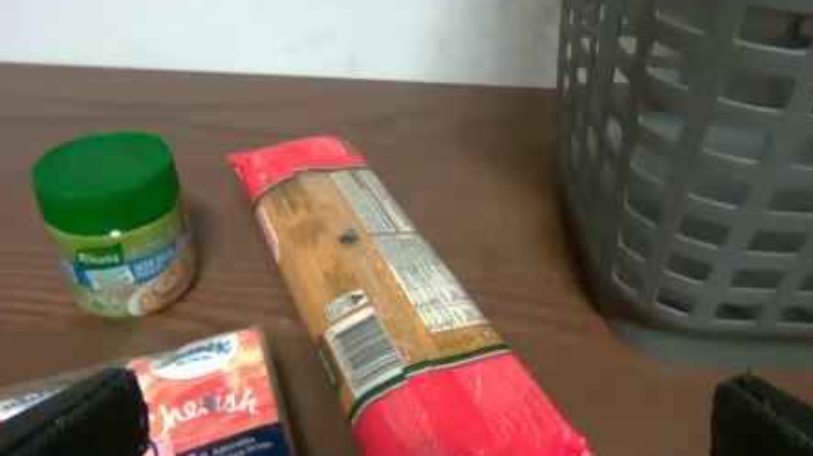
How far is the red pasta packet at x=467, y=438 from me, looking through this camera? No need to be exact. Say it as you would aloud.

Two hundred thirty-nine millimetres.

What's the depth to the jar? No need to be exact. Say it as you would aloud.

Two hundred ninety millimetres.

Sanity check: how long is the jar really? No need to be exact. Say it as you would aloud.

One hundred millimetres.

